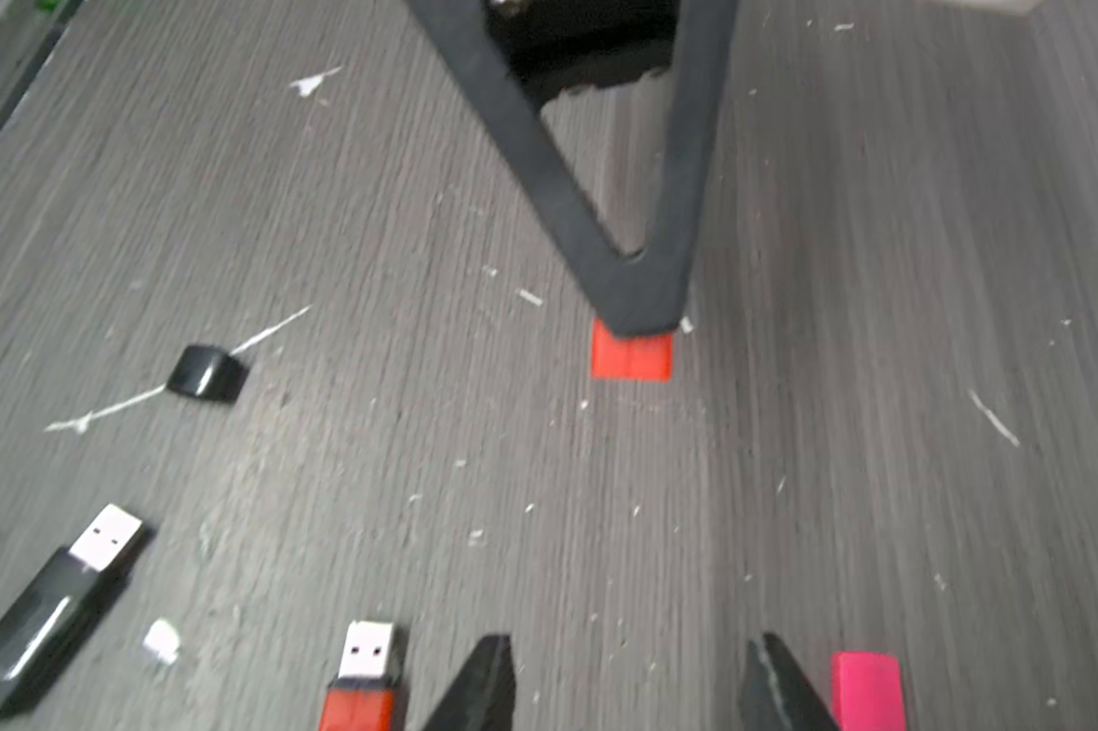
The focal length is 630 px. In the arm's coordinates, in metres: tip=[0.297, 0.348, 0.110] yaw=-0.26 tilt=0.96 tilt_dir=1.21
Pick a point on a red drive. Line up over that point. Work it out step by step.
Red drive: pixel (352, 719)
Spot straight below the gripper: (597, 666)
Offset right in the image ≈ -0.063 m
Offset up in the image ≈ -0.012 m
Image right, in the arm's axes = (cos(yaw), sin(yaw)) = (cos(-0.26), sin(-0.26)) = (0.966, -0.257)
Image up, in the arm's axes = (-sin(yaw), cos(yaw)) = (0.257, 0.966)
Move = offset right × image right + offset up × image up = -0.063 × (0.966, -0.257) + (-0.012) × (0.257, 0.966) = (-0.064, 0.005) m
Goal = tip + move = (0.297, 0.348) + (-0.064, 0.005) = (0.233, 0.353) m
Length of the move = √((-0.064)² + 0.005²) = 0.064 m
Lined up to begin with (within 0.02 m)? 0.064 ≥ 0.02, so no
